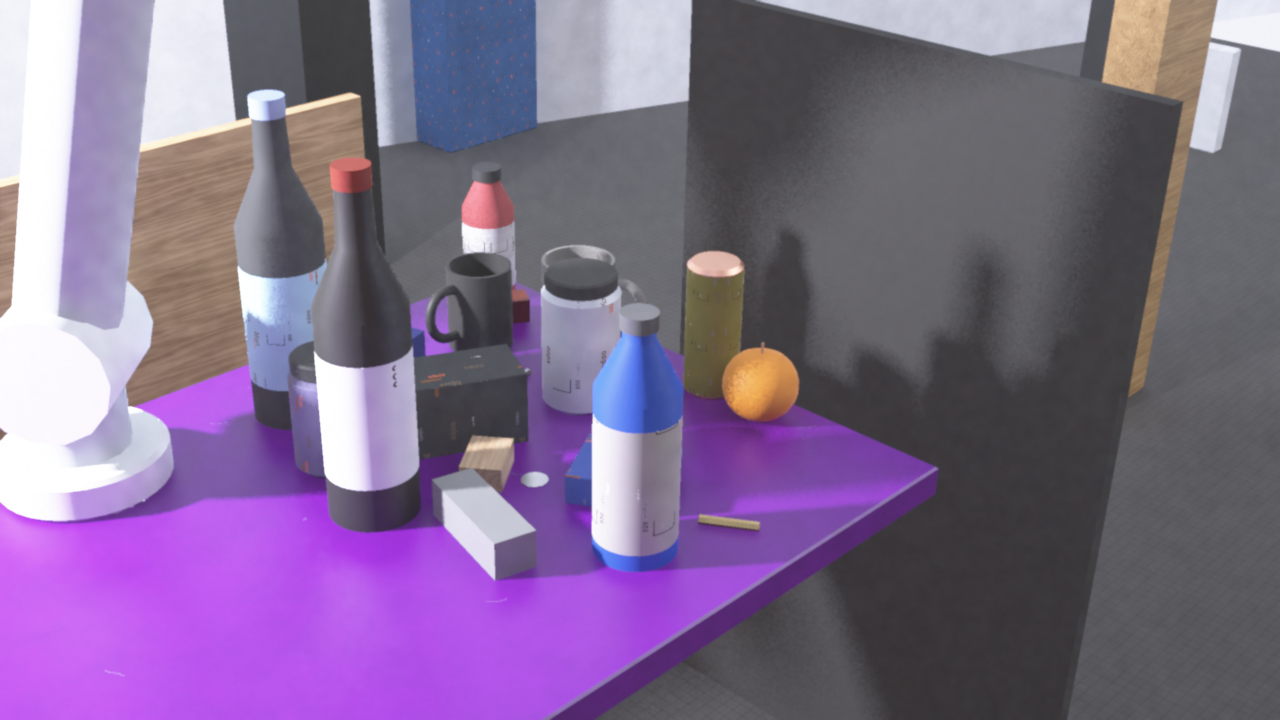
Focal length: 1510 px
Query: Where along the depth axis is the jar @ (x=577, y=330), counting from the camera in metres?
Result: 1.36
Query: Give the depth of the bottle @ (x=365, y=368) relative to the camera. [metres]
Result: 1.16
Query: Depth-wise, the point at (x=974, y=653) or the point at (x=474, y=205): which comes first?
Result: point at (x=474, y=205)
